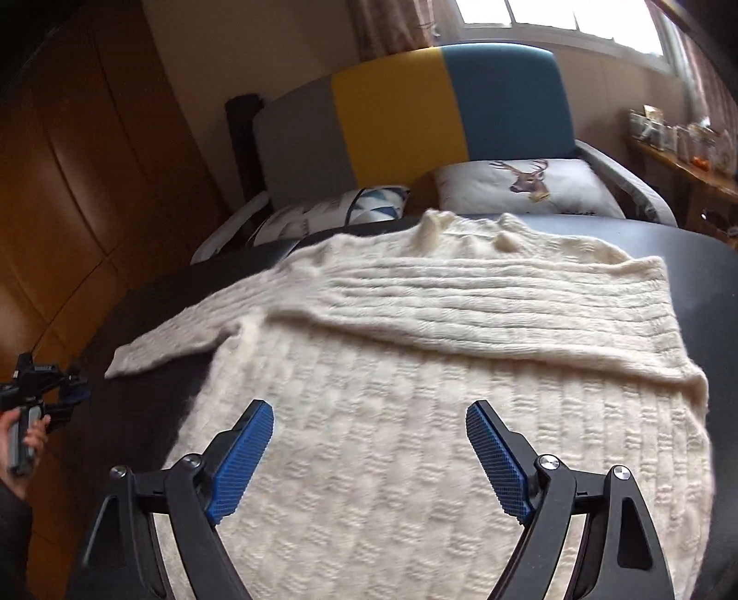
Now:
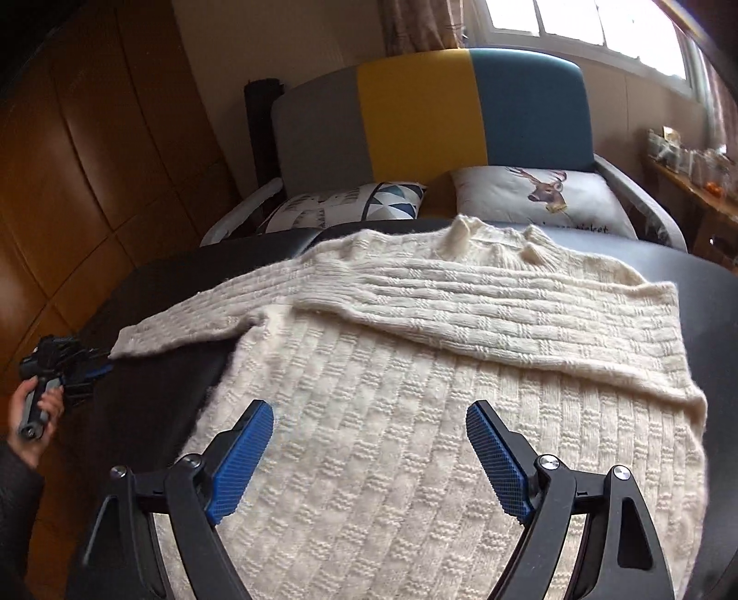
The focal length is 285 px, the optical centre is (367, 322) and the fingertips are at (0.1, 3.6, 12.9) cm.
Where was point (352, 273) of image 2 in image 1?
[322, 278]
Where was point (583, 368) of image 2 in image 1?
[560, 353]
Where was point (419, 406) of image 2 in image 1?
[383, 405]
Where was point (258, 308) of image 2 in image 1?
[235, 318]
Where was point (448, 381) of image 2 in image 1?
[414, 377]
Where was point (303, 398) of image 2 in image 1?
[273, 402]
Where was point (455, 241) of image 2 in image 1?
[425, 236]
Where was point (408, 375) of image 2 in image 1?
[373, 374]
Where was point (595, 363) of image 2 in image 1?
[574, 348]
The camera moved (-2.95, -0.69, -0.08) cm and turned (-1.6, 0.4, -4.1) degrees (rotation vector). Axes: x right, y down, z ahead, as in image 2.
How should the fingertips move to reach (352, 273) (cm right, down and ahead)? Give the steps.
Match in image 1: (322, 278)
Lens distortion: small
Without the rotation = (322, 278) rotated by (1.6, -0.4, 4.1) degrees = (323, 267)
Parallax in x = 323 - 352 = -29 px
Pixels from centre = 323 - 367 = -44 px
Depth = (focal length * move right - pixels from centre * move ahead) / parallax = (285 * (-2.95) - (-44) * (-0.08)) / (-29) = (-840.75 - 3.52) / (-29) = -844.27 / (-29) = 29.1 cm
Right of the camera = (x - centre x) * depth / focal length = (352 - 367) * 29.1 / 285 = -1.5 cm
Down from the camera = (y - centre y) * depth / focal length = (273 - 322) * 29.1 / 285 = -5.0 cm
From the fingertips = (right, down, depth) - fingertips = (-1.5, -5.0, 29.1) - (0.1, 3.6, 12.9) = (-1.6, -8.6, 16.2) cm
Is that point where the fingertips would close? no
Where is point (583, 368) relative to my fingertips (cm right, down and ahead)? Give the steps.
Match in image 1: (560, 353)
Lens distortion: too large to triangulate
Estimated depth ≈ 15.9 cm
Right of the camera ≈ 15.5 cm
Down from the camera ≈ 3.2 cm
From the fingertips = (right, down, depth) - fingertips = (15.5, 3.2, 15.9) - (0.1, 3.6, 12.9) = (15.4, -0.4, 3.0) cm
Is that point where the fingertips would close? no
